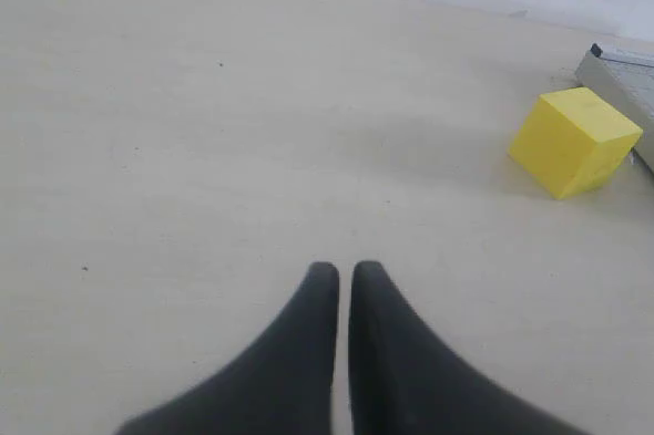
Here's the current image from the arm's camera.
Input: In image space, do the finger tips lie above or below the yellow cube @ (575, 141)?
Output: below
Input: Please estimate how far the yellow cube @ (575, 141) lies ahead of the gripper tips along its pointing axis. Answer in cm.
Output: around 28.5 centimeters
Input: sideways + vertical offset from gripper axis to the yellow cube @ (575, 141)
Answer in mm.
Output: 162 millimeters right; 45 millimeters down
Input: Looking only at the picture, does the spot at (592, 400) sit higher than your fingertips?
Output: no
